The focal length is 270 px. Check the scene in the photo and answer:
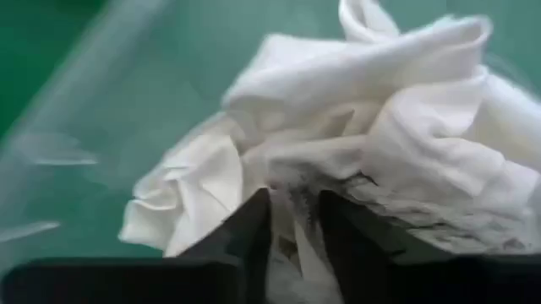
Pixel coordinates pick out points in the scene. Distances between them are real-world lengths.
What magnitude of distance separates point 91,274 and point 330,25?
201 mm

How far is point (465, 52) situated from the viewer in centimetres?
8.4

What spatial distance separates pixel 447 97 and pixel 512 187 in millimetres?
32

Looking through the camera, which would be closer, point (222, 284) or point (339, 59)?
point (222, 284)

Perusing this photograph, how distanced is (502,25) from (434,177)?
0.148 m

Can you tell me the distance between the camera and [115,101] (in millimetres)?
243

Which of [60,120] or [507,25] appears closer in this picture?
[507,25]

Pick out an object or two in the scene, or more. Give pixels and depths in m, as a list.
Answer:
- crumpled white towels (371, 144): 0.087 m

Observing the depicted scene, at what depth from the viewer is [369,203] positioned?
9.2cm

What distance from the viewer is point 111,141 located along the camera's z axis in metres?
0.242

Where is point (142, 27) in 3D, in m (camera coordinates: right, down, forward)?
(-0.112, -0.108, 0.233)

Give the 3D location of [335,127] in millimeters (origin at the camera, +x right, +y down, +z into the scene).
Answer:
(23, -10, 103)

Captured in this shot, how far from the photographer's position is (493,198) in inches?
3.21

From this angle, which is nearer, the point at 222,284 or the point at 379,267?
the point at 222,284

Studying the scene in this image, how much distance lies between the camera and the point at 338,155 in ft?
0.300

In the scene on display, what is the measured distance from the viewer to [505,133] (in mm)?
88

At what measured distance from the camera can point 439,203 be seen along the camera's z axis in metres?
0.086

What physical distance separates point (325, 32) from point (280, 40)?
0.089m
